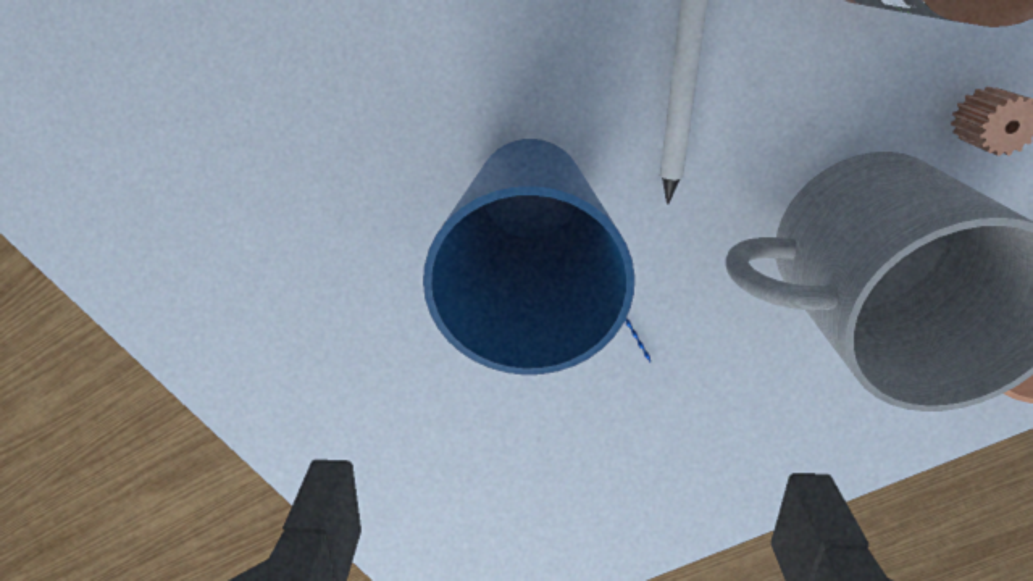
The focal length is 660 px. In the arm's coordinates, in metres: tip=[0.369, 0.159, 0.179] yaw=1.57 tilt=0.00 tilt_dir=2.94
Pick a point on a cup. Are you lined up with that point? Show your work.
Cup: pixel (528, 265)
Spot straight below the gripper: (547, 172)
Gap right in the image ≈ -0.008 m
Gap up in the image ≈ -0.037 m
Image right, in the arm's axes = (cos(yaw), sin(yaw)) = (cos(1.57), sin(1.57)) = (0.001, 1.000)
Image up, in the arm's axes = (-sin(yaw), cos(yaw)) = (-1.000, 0.001)
Move = gap right × image right + gap up × image up = -0.008 × (0.001, 1.000) + (-0.037) × (-1.000, 0.001) = (0.037, -0.008) m
New position = tip + move = (0.369, 0.159) + (0.037, -0.008) = (0.406, 0.151) m
Distance to move = √(0.037² + (-0.008)²) = 0.038 m
Lined up (within 0.02 m)? 0.038 ≥ 0.02, so no
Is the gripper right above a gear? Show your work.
Gear: pixel (995, 120)
Spot straight below the gripper: (547, 172)
Gap right in the image ≈ 0.188 m
Gap up in the image ≈ 0.032 m
Image right, in the arm's axes = (cos(yaw), sin(yaw)) = (cos(1.57), sin(1.57)) = (0.001, 1.000)
Image up, in the arm's axes = (-sin(yaw), cos(yaw)) = (-1.000, 0.001)
Move = gap right × image right + gap up × image up = 0.188 × (0.001, 1.000) + 0.032 × (-1.000, 0.001) = (-0.032, 0.188) m
New position = tip + move = (0.369, 0.159) + (-0.032, 0.188) = (0.337, 0.347) m
Distance to move = √((-0.032)² + 0.188²) = 0.191 m
Lined up (within 0.02 m)? 0.191 ≥ 0.02, so no
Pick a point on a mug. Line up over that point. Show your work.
Mug: pixel (925, 304)
Spot straight below the gripper: (547, 172)
Gap right in the image ≈ 0.187 m
Gap up in the image ≈ -0.059 m
Image right, in the arm's axes = (cos(yaw), sin(yaw)) = (cos(1.57), sin(1.57)) = (0.001, 1.000)
Image up, in the arm's axes = (-sin(yaw), cos(yaw)) = (-1.000, 0.001)
Move = gap right × image right + gap up × image up = 0.187 × (0.001, 1.000) + (-0.059) × (-1.000, 0.001) = (0.059, 0.187) m
New position = tip + move = (0.369, 0.159) + (0.059, 0.187) = (0.428, 0.346) m
Distance to move = √(0.059² + 0.187²) = 0.196 m
Already lined up (within 0.02 m)? 0.196 ≥ 0.02, so no
